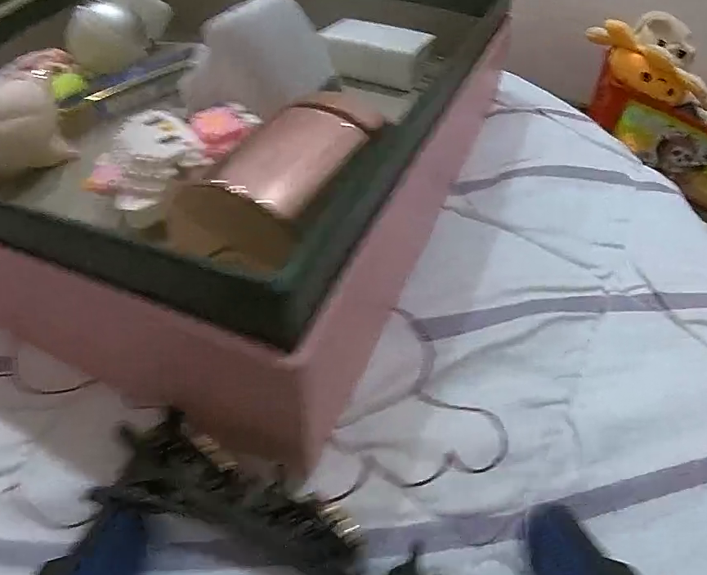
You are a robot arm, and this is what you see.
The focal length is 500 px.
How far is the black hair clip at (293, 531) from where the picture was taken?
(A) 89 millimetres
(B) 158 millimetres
(A)
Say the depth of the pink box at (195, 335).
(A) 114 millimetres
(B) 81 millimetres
(B)
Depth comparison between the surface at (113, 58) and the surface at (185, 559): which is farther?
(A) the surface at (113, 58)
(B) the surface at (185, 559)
(A)
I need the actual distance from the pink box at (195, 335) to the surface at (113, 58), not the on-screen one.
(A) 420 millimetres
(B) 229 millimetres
(B)
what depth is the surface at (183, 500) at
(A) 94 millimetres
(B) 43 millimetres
(A)
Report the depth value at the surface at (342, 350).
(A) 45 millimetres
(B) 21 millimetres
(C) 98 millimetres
(C)
